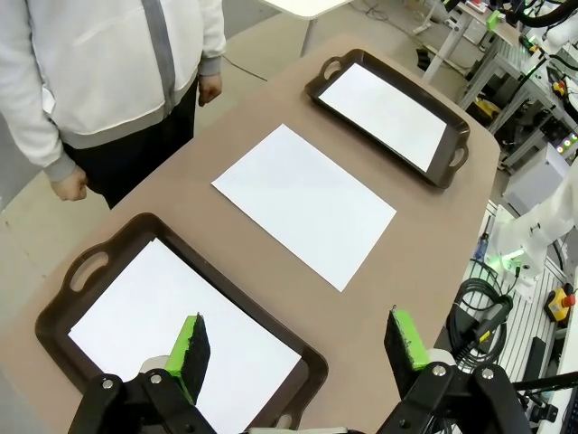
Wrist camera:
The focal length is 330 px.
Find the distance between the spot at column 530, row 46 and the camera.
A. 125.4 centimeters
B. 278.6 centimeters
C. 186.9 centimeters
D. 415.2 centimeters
C
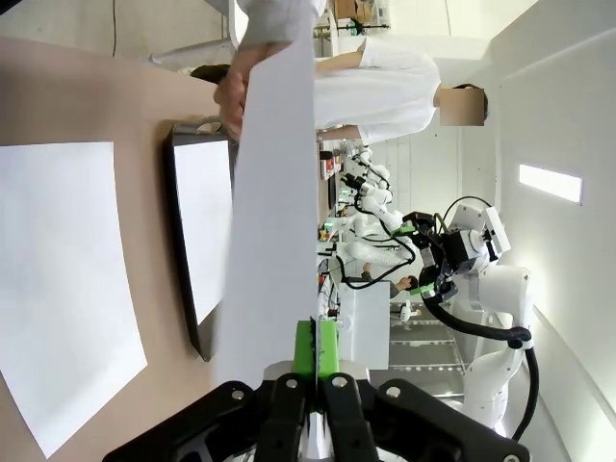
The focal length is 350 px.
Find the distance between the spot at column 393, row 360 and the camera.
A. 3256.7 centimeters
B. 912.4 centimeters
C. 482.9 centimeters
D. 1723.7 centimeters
C
